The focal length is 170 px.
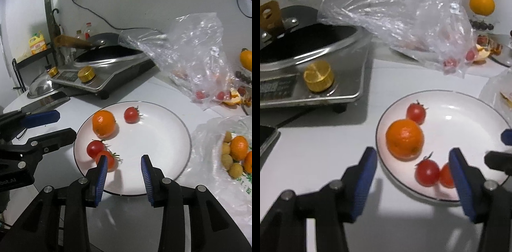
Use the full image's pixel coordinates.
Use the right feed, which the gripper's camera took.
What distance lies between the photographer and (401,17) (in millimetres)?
373

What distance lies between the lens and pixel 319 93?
0.212 metres

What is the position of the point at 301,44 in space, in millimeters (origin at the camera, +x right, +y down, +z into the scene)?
(-171, -150, 282)

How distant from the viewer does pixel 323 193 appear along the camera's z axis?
0.076 meters

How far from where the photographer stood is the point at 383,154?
18.7cm

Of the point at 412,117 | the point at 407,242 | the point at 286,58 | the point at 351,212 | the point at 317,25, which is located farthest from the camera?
the point at 317,25

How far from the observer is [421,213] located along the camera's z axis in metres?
0.161

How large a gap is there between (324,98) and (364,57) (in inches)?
3.69

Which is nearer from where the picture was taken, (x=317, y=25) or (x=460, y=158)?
(x=460, y=158)

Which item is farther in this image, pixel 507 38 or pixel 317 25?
pixel 507 38

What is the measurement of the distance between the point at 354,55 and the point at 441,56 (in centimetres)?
20.9

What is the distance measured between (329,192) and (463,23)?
44.0 centimetres

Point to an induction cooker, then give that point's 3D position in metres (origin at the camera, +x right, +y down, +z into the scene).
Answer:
(299, 79), at (-0.132, -0.066, 0.230)

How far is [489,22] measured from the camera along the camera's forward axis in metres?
0.468

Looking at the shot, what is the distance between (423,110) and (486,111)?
0.096 m

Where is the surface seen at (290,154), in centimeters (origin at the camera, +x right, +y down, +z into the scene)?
(-14.1, 4.4, 22.6)

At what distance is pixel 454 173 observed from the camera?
0.329 feet

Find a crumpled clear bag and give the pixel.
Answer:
[429,19]

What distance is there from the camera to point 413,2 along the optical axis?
27.3 centimetres
